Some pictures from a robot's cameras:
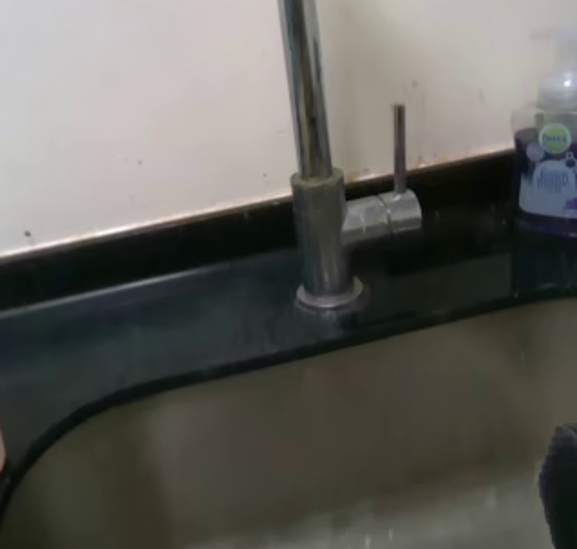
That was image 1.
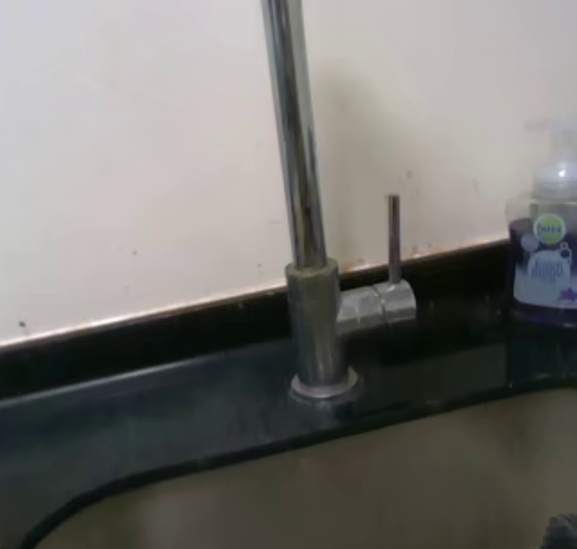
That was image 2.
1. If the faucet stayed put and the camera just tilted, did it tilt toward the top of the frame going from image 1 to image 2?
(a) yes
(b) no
a
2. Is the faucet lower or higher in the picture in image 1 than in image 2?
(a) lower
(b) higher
b
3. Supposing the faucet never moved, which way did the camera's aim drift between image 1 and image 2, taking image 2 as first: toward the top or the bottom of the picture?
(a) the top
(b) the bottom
b
